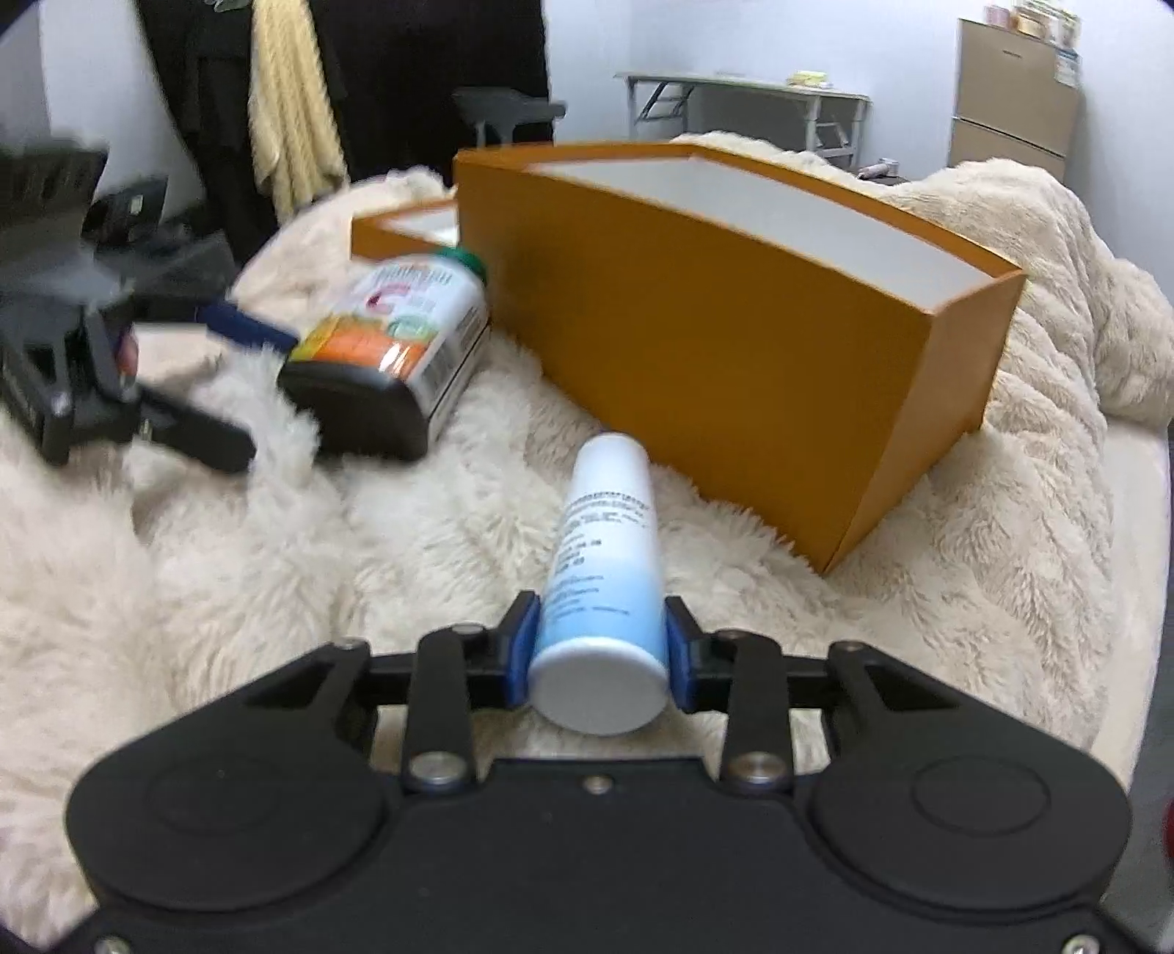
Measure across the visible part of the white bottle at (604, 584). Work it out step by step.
True size ~ 2.8 cm
Opposite edges: (549, 574), (665, 595)
Size in the image = sqrt((665 - 549)**2 + (595 - 574)**2) = 118 px
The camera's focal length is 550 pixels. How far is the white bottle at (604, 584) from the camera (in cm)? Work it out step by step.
Depth = focal length * true size / size in the image = 550 * 2.8 / 118 = 13.1 cm
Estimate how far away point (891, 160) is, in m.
1.583
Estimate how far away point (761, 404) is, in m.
0.193
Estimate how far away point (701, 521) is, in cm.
21.9
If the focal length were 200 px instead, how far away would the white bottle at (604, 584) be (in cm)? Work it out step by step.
Depth = focal length * true size / size in the image = 200 * 2.8 / 118 = 4.7 cm
